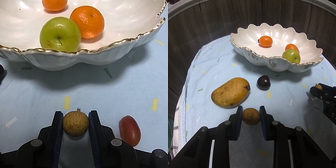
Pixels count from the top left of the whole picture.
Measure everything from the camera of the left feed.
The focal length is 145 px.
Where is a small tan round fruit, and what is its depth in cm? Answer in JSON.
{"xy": [75, 123], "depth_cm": 10.7}
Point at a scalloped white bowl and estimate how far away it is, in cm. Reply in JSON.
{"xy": [7, 9], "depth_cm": 22.6}
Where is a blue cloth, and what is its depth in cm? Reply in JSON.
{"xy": [155, 80], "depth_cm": 15.9}
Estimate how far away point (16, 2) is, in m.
0.243
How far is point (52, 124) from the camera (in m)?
0.098
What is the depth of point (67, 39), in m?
0.146
